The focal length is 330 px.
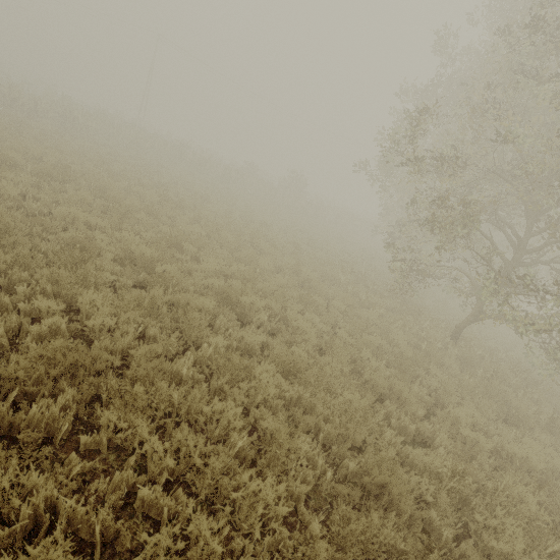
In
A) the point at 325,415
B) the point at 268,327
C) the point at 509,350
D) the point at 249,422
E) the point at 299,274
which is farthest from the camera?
the point at 509,350

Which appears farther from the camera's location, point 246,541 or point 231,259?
point 231,259

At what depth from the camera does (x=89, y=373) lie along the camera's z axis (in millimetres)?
4221

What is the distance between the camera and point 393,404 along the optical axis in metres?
7.01

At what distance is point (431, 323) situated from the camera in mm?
12154

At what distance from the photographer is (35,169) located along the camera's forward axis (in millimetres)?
11134

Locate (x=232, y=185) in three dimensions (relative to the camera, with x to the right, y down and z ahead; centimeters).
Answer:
(-408, -812, 2759)

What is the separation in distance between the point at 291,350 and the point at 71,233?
18.6 feet

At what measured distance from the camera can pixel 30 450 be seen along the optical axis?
3203 mm

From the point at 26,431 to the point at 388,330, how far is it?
373 inches

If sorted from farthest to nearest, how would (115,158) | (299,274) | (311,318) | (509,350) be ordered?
(115,158), (509,350), (299,274), (311,318)

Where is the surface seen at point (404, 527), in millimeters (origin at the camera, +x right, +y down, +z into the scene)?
(1549, 3078, 4209)

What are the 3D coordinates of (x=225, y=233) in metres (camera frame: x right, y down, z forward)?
(-2.06, -1.76, 12.15)

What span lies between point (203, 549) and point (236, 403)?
1811 millimetres

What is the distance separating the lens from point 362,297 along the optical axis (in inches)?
472

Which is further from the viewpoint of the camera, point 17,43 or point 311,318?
point 17,43

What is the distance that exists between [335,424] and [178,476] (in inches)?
102

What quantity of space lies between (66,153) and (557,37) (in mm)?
18040

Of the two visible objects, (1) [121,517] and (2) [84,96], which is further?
(2) [84,96]

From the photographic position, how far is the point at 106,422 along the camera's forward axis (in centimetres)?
383

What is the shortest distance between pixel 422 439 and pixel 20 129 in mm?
20018

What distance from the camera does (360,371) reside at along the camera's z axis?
785 centimetres
